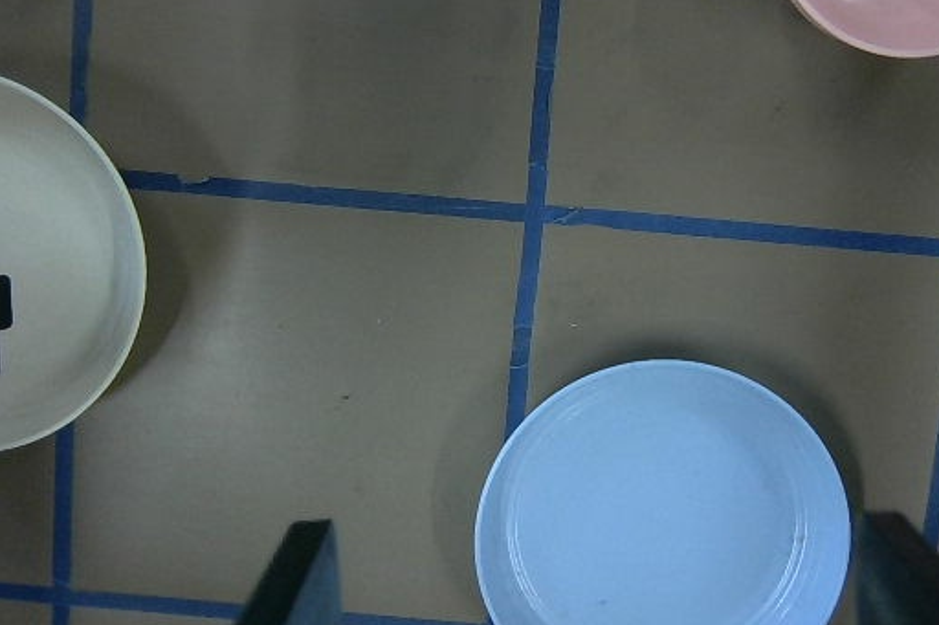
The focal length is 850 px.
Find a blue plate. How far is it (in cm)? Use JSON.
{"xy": [662, 514], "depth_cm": 47.4}
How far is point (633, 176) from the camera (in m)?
0.46
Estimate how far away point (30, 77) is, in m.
0.45
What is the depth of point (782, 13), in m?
0.45
